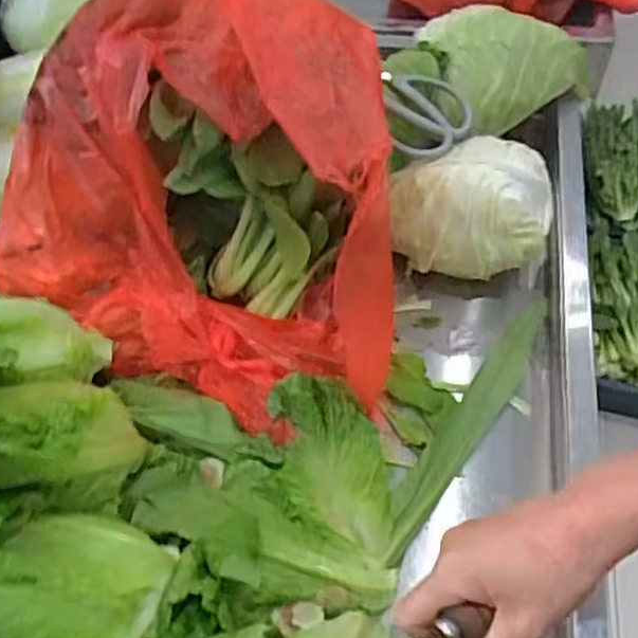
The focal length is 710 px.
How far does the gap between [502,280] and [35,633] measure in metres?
0.56

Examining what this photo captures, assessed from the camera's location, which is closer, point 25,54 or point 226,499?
point 226,499

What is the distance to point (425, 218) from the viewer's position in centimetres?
69.2

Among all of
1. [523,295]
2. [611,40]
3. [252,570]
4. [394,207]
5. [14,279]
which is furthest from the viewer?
[611,40]

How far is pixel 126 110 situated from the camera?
1.842 feet

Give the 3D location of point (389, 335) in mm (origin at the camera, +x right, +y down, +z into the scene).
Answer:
(71, 17, 714)

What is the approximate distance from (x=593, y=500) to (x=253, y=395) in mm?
341

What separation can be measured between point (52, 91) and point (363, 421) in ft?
1.28

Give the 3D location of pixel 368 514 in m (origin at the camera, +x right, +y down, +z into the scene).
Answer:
(0.041, 0.162, 0.593)

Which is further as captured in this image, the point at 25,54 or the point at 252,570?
the point at 25,54

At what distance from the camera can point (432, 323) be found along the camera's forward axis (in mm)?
746

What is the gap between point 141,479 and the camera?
0.59 metres

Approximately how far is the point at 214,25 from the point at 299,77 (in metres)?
0.08

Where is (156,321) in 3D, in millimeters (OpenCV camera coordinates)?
(-152, 2, 658)

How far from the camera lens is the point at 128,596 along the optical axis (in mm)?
492

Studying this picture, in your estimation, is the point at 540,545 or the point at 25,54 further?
the point at 25,54

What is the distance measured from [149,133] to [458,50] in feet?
1.50

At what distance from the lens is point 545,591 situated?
385mm

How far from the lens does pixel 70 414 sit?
1.604 feet

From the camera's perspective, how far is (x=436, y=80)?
813mm

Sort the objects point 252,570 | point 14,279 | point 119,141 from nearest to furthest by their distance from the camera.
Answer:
point 252,570, point 119,141, point 14,279

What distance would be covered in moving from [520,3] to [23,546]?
1.29 metres

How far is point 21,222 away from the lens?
0.64 m
